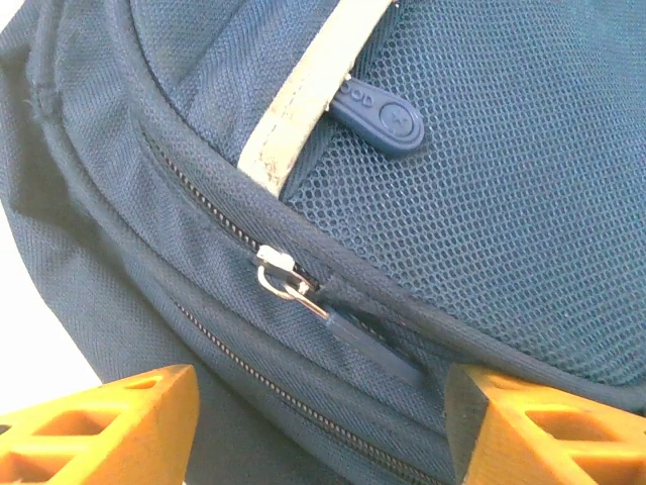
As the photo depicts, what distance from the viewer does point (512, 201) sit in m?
0.099

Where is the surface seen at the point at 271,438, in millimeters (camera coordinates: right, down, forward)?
(-14, 56, 112)

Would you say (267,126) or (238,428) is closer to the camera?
(267,126)

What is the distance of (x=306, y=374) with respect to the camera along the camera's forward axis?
0.092 metres

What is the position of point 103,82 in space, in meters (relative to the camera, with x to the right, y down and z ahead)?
(-0.059, -0.043, 0.108)

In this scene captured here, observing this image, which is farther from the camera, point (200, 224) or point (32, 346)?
point (32, 346)

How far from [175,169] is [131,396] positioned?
0.045 meters

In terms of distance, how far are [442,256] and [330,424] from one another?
1.95 inches

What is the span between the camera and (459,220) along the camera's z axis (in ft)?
0.304

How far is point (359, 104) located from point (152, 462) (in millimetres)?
80

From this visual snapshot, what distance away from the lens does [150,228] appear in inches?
3.85

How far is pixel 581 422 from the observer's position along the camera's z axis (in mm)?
68

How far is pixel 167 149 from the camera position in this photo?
80 mm

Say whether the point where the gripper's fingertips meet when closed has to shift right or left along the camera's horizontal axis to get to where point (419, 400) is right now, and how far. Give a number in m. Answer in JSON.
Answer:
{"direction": "right", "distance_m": 0.022}

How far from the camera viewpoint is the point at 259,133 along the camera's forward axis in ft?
0.261

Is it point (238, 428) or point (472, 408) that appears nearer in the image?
point (472, 408)

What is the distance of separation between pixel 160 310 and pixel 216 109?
59 millimetres

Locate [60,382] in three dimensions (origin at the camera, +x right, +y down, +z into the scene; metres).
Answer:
(-0.101, 0.055, 0.153)

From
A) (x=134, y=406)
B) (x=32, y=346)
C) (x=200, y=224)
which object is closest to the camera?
(x=134, y=406)

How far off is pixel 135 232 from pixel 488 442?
0.299ft

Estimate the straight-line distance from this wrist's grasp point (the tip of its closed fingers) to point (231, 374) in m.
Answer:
0.026

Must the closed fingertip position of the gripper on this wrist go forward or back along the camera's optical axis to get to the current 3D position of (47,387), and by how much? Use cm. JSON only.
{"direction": "forward", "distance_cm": 5.8}

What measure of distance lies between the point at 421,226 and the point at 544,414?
4.2 centimetres

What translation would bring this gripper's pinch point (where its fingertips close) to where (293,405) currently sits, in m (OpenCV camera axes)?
(-0.008, 0.008, 0.006)

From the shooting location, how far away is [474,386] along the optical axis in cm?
7.8

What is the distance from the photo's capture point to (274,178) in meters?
0.079

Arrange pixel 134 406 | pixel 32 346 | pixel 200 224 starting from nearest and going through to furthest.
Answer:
pixel 134 406 → pixel 200 224 → pixel 32 346
